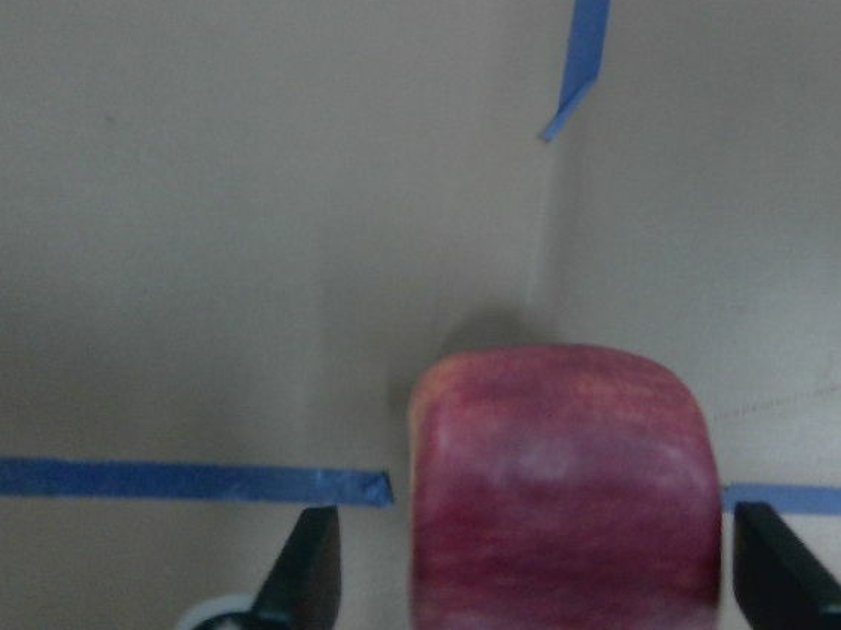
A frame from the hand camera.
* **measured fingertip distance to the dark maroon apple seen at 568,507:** 2.1cm
